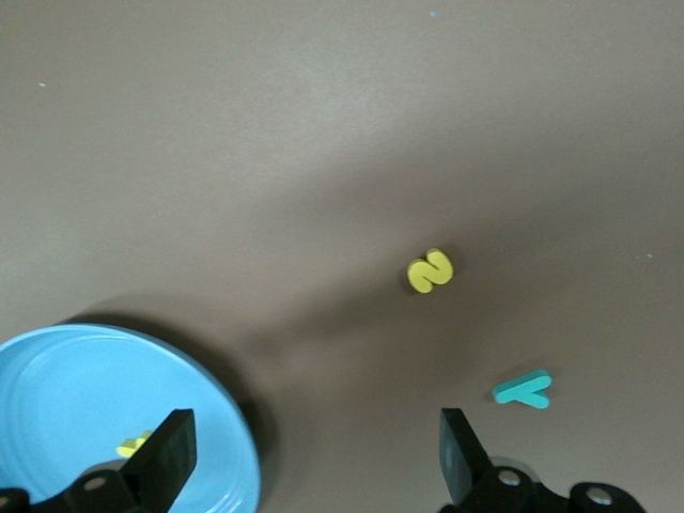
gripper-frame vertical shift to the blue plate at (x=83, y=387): Down: 3 cm
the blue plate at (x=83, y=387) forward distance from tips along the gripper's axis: 11 cm
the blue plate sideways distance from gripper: Left: 16 cm
